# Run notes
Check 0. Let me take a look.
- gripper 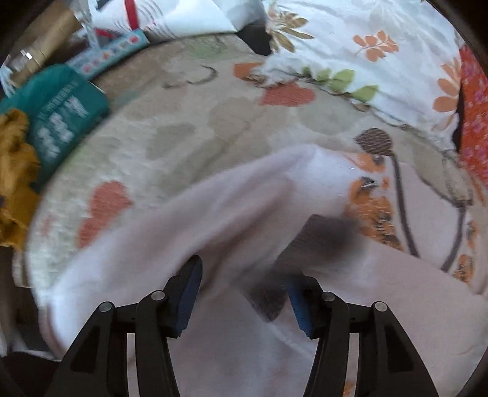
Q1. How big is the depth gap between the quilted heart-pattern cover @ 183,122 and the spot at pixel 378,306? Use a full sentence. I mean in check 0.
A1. Measured from the camera, the quilted heart-pattern cover @ 183,122 sits behind the spot at pixel 378,306 by 0.20m.

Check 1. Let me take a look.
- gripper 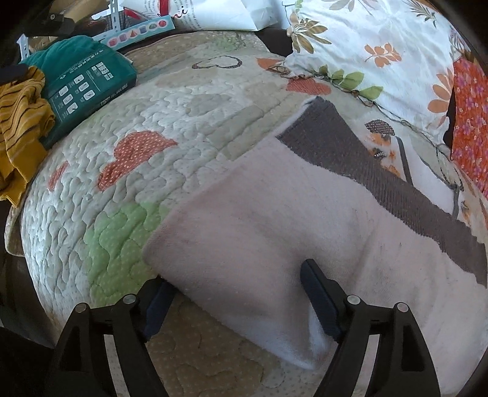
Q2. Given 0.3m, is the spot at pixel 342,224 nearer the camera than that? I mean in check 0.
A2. Yes.

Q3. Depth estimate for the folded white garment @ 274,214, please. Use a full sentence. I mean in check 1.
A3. Seen from the camera, the folded white garment @ 274,214 lies at a depth of 0.12m.

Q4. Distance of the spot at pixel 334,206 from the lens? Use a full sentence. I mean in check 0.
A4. The spot at pixel 334,206 has a depth from the camera of 0.15m.

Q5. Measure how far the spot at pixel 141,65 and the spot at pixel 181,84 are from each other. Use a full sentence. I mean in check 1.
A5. The distance separating the spot at pixel 141,65 and the spot at pixel 181,84 is roughly 0.17m.

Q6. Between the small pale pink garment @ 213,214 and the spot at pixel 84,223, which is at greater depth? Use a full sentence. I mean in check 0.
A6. In terms of distance to the camera, between the small pale pink garment @ 213,214 and the spot at pixel 84,223 the larger belongs to the spot at pixel 84,223.

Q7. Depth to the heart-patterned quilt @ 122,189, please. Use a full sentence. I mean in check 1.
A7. Relative to the camera, the heart-patterned quilt @ 122,189 sits at a depth of 0.14m.

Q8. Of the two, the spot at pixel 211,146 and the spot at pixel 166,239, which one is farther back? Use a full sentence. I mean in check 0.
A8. Of the spot at pixel 211,146 and the spot at pixel 166,239, the more remote from the camera is the spot at pixel 211,146.

